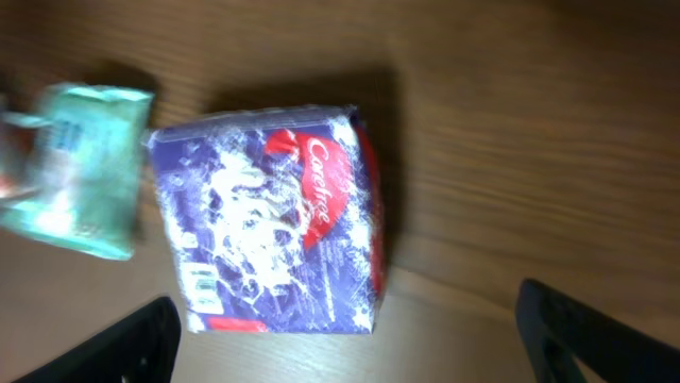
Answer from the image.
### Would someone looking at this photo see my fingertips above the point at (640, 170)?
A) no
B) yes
A)

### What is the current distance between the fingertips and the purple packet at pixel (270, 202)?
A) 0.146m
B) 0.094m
B)

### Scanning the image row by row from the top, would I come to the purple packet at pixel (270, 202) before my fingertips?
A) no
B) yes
B)

